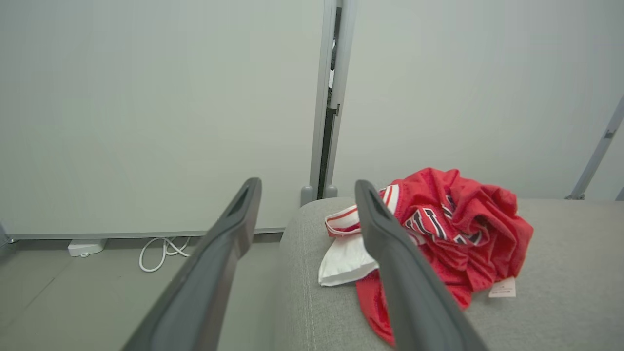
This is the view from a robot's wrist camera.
How far does the spot at pixel [424, 74] lie from the point of view of this shot? Write numbers in words.
=> twenty-six inches
distance from camera to the spot at pixel [76, 64]? Write numbers in words.
=> twenty-one inches
Length of the straight line joining the spot at pixel [490, 255] and the spot at pixel [76, 64]? Write numbers in words.
=> thirty-four inches
Please report the distance between the lens and the spot at pixel [111, 22]. Write numbers in words.
=> twenty inches
Check: the spot at pixel [490, 255] nearer than 5 inches to camera? Reply YES or NO.
=> NO
What's the depth to the spot at pixel [353, 248]? Write numbers in words.
=> twelve inches
What is the direct line distance between the spot at pixel [421, 141] and the spot at pixel [111, 22]? Write numbers in words.
=> thirty-four inches
